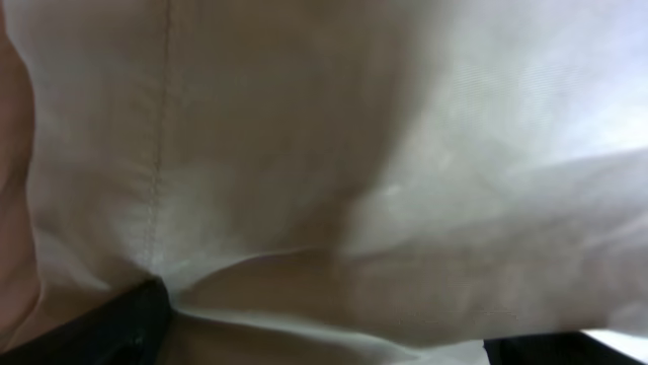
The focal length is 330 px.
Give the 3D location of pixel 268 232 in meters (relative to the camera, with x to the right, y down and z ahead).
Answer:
(-0.015, 0.013, 0.089)

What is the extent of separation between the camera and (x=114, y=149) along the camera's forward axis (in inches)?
3.17

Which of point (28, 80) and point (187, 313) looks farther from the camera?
point (187, 313)

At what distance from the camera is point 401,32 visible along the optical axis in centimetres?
6.8

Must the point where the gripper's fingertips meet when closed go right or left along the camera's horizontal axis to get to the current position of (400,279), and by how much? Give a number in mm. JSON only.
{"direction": "right", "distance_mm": 21}

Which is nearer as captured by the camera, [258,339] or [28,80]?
[28,80]

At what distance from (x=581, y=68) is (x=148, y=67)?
0.095 metres

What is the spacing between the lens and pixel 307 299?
0.091m

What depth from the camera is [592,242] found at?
0.285 feet

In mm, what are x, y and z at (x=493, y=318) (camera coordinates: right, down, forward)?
(45, 36, 88)

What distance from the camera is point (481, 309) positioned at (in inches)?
3.53

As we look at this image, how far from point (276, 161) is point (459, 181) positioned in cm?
4.6

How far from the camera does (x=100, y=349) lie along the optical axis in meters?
0.068

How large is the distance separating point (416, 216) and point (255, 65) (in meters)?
0.054

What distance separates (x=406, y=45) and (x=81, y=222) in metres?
0.092

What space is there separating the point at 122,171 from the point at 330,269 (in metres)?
0.059

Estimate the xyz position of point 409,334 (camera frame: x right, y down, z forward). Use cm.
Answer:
(2.3, 4.2, 9.2)

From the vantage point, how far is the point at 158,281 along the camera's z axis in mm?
92

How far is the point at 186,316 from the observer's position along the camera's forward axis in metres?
0.097

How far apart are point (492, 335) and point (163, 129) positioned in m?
0.100

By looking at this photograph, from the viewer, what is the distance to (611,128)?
0.249ft

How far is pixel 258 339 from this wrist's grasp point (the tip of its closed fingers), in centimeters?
2.3

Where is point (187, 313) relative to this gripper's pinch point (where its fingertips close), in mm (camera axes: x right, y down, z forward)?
(-40, 5, 1)
